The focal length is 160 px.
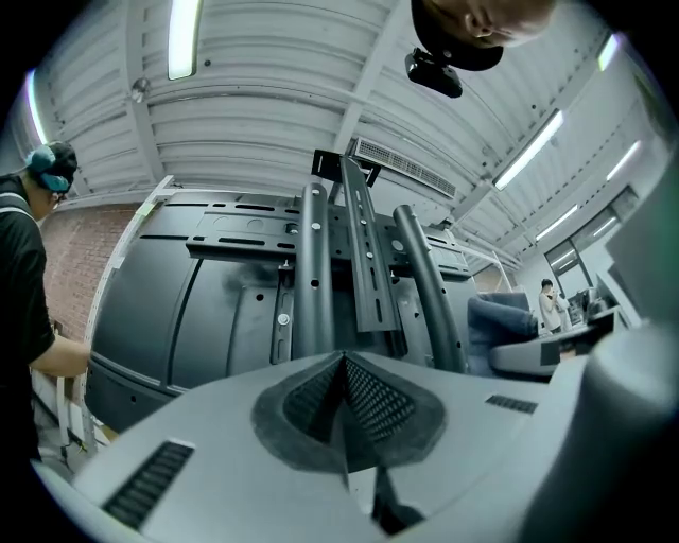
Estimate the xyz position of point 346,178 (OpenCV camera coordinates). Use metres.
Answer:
(0.019, -0.270, 0.421)

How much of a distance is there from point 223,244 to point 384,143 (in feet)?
5.75

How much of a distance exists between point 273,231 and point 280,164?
166.3 centimetres

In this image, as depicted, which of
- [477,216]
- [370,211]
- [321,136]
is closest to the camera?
[370,211]

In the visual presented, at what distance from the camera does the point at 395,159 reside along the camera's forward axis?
4.061 ft

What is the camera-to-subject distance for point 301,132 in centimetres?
118.5

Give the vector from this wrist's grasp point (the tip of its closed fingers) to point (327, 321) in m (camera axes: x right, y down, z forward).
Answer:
(-0.021, 0.001, 0.061)

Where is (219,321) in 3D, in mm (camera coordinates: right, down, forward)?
(-213, 88, 238)

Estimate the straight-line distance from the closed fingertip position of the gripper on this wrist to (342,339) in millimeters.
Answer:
158

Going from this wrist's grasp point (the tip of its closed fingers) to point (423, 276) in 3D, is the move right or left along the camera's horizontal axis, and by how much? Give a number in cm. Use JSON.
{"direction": "right", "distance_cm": 14.3}

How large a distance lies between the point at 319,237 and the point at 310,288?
0.278 feet

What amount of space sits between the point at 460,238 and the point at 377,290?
2.56 m

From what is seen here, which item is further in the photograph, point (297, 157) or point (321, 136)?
point (297, 157)

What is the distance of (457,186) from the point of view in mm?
1657

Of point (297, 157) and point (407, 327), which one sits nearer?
point (407, 327)

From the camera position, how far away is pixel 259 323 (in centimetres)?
23.2

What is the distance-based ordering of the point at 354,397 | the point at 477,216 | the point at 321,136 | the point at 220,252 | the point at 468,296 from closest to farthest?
1. the point at 354,397
2. the point at 220,252
3. the point at 468,296
4. the point at 321,136
5. the point at 477,216

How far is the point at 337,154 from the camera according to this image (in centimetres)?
50.2

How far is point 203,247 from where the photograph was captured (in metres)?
0.22

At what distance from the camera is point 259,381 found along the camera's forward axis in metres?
0.06

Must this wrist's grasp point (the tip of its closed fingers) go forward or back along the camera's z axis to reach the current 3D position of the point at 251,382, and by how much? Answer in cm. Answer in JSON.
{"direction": "back", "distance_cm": 5.2}

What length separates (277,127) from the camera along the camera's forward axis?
112.3 centimetres

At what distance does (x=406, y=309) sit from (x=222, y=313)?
364 millimetres

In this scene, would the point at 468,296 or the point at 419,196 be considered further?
the point at 419,196

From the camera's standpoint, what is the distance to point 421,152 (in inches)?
53.16

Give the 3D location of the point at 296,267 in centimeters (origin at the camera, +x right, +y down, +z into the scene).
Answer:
(-5.8, -0.6, 21.1)

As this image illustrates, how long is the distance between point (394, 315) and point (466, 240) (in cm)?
268.9
